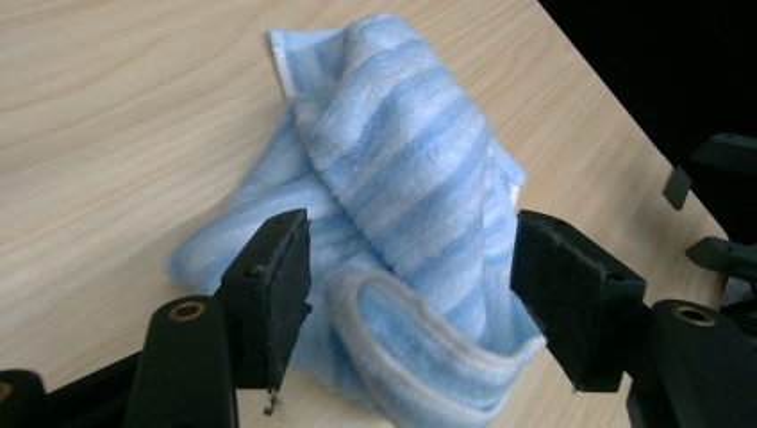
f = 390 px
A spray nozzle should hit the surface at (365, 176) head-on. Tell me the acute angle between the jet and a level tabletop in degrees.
29
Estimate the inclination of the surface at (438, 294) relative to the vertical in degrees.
67
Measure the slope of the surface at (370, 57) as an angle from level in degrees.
38
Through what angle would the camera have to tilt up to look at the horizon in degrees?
59
